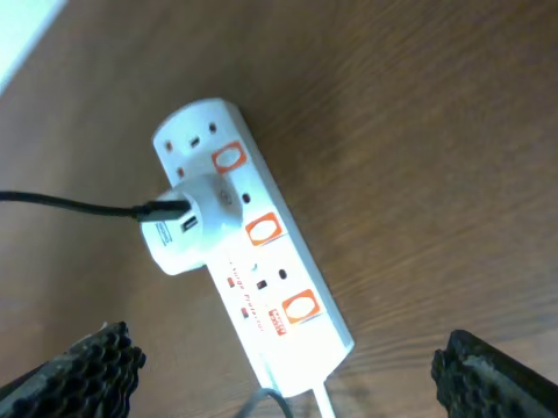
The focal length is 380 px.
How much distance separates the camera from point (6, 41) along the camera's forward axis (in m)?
0.38

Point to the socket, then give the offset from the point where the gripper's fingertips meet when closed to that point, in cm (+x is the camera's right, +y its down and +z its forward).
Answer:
(255, 261), offset (-1.8, 0.0, 15.2)

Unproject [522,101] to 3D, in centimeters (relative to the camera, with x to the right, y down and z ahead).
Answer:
(13.0, -5.7, 19.5)

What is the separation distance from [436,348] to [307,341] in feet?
0.25

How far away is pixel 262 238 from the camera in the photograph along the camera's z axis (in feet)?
0.80

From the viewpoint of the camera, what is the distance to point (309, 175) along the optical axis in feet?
0.83

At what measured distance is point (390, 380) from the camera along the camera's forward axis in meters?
0.23

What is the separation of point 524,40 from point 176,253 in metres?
0.23

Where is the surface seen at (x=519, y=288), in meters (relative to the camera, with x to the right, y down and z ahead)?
(0.130, 0.043, 0.199)

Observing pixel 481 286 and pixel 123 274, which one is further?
pixel 123 274

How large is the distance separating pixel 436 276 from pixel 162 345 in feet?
0.77

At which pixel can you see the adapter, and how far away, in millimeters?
[181, 226], 232 millimeters

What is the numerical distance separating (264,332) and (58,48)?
344 millimetres

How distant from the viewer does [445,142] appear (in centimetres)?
21.4

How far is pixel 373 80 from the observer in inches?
9.17

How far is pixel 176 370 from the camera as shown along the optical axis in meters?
0.32

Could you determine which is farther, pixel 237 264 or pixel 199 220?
pixel 237 264

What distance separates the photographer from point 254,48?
0.27 meters

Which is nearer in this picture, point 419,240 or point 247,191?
point 419,240

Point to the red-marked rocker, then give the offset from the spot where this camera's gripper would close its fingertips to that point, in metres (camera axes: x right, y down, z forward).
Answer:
(260,228), offset (-0.014, -0.022, 0.150)
